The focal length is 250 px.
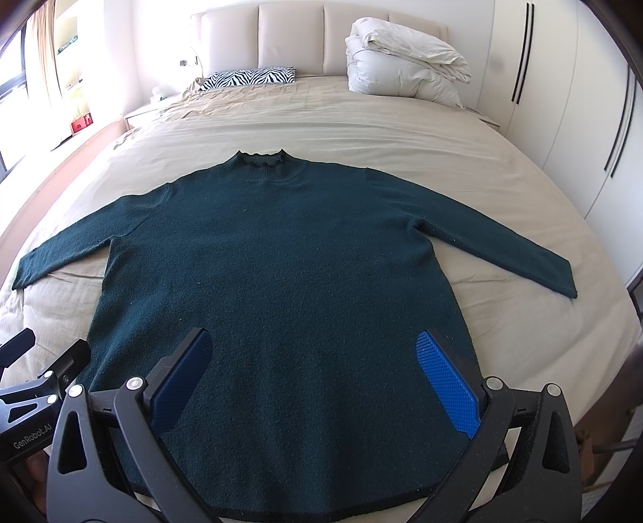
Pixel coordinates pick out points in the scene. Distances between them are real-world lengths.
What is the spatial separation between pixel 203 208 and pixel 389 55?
1.140m

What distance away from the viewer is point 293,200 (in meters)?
0.380

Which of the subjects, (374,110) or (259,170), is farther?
(374,110)

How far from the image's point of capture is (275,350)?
221 millimetres

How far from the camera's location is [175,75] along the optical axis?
1.353 metres

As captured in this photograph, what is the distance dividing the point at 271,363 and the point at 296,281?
0.315ft

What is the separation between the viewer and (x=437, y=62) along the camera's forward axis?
818mm

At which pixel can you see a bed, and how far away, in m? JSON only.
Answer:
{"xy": [402, 132], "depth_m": 0.624}

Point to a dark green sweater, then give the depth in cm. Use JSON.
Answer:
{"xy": [281, 281], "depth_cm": 27.3}

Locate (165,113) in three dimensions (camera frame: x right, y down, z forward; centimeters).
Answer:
(-68.1, -65.3, 84.1)

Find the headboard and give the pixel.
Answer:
(322, 27)

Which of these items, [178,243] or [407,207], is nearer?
[178,243]

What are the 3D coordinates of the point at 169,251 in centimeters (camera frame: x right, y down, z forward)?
(-19.9, -0.8, 29.8)

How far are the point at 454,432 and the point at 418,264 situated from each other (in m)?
0.201

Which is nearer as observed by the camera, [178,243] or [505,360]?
[505,360]

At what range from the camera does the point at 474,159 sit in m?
0.558

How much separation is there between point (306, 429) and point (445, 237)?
298 mm

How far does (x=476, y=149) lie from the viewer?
0.618 m

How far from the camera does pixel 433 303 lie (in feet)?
0.824

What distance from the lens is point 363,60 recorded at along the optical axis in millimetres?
917
